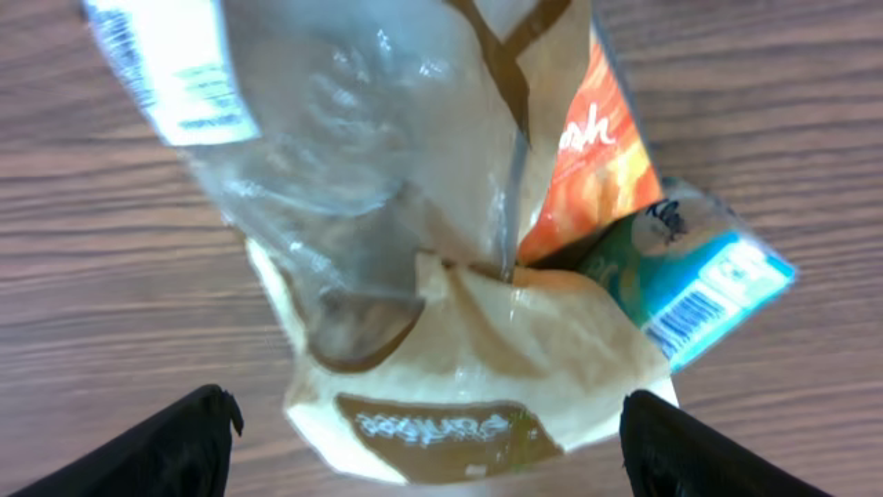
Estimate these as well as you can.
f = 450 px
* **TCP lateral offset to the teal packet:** 2.9 inches right.
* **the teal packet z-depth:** 5.2 inches.
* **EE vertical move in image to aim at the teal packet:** Up.
